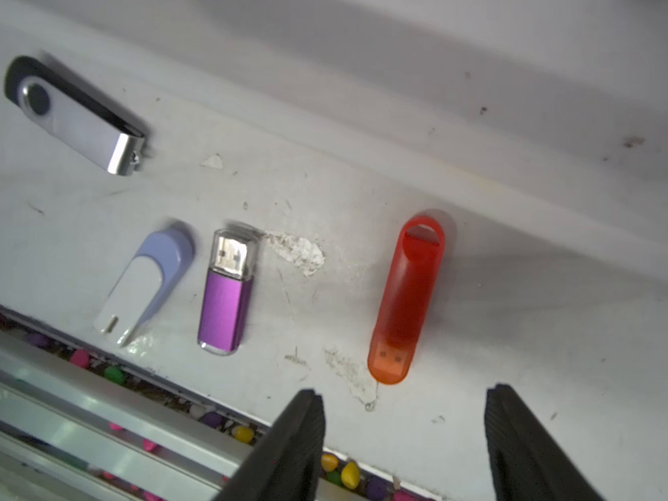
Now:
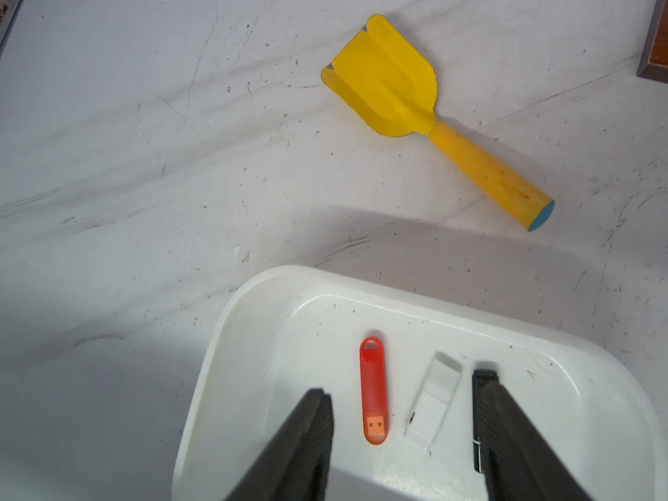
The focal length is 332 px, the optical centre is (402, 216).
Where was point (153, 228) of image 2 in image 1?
out of view
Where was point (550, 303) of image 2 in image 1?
out of view
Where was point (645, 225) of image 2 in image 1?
out of view
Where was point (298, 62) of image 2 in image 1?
out of view
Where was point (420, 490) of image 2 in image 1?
[493, 35]
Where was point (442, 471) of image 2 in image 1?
out of view
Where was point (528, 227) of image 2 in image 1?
out of view
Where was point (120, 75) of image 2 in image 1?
out of view
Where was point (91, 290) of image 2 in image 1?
out of view
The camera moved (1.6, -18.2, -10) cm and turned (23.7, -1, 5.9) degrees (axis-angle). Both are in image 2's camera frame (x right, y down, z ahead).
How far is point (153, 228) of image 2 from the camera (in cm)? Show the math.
In image 1: out of view, so can't triangulate
Depth: about 29.7 cm
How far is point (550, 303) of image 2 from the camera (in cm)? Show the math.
In image 1: out of view, so can't triangulate
Depth: about 23.3 cm
